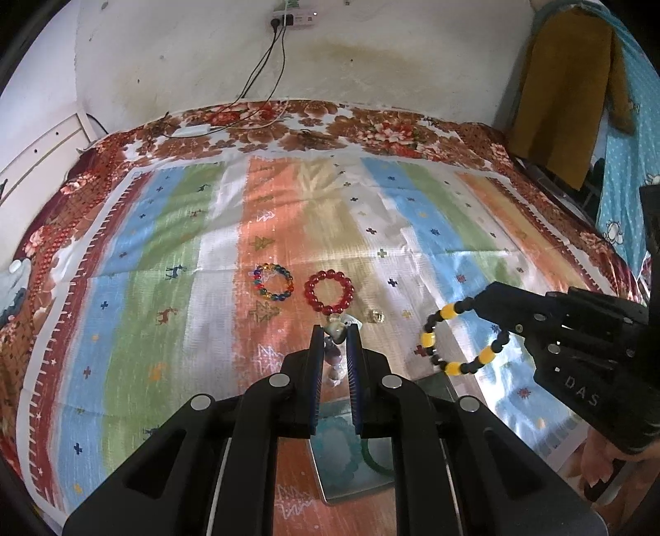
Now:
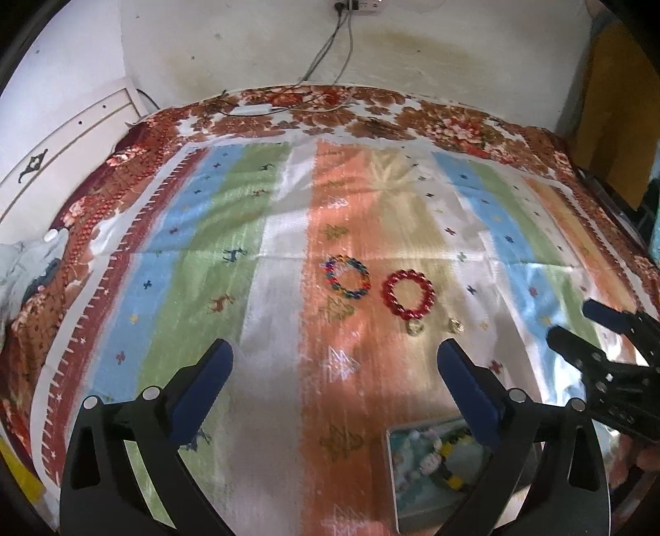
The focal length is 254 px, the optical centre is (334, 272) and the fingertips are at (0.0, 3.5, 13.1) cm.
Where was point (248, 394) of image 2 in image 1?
[193, 392]
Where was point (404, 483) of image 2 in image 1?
[339, 462]
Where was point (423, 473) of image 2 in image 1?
[354, 452]
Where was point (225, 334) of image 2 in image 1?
[171, 342]
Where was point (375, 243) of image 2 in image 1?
[299, 249]
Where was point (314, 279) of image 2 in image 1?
[244, 287]
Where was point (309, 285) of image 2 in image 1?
[240, 293]
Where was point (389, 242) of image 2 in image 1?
[311, 247]
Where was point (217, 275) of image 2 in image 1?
[162, 291]
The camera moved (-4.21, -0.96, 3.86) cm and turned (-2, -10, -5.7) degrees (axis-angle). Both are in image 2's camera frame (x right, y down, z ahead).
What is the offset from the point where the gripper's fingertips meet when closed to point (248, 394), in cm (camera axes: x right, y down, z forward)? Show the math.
Match in image 1: (193, 392)
Lens distortion: too large to triangulate
Estimated depth ≈ 21.8 cm
Right of the camera ≈ -8.5 cm
Down from the camera ≈ 12.0 cm
Offset = (right, down, depth) - fingertips = (-8.5, 12.0, 21.8) - (0.0, 3.5, 13.1) = (-8.5, 8.5, 8.7) cm
If I closed now, would that point be between the fingertips? no
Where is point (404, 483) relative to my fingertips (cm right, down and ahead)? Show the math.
Match in image 1: (339, 462)
Lens distortion: too large to triangulate
Estimated depth ≈ 16.4 cm
Right of the camera ≈ 6.4 cm
Down from the camera ≈ 19.2 cm
Offset = (right, down, depth) - fingertips = (6.4, 19.2, 16.4) - (0.0, 3.5, 13.1) = (6.4, 15.7, 3.3) cm
If I closed now, would that point be between the fingertips? no
